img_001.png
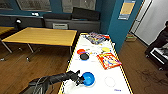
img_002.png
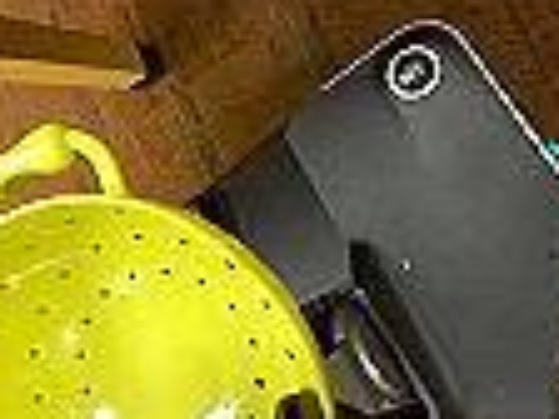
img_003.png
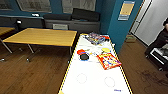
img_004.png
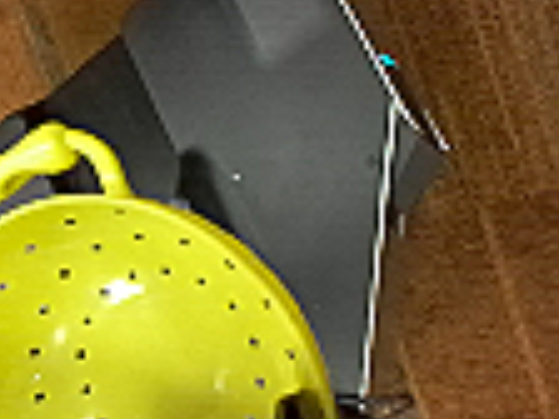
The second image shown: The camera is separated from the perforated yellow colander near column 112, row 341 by 16.7 centimeters.
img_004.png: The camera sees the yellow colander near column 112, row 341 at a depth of 15.5 centimeters.
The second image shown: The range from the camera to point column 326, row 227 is 61.4 centimeters.
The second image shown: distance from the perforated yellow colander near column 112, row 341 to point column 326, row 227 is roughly 46.5 centimeters
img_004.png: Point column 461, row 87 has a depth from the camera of 68.8 centimeters.
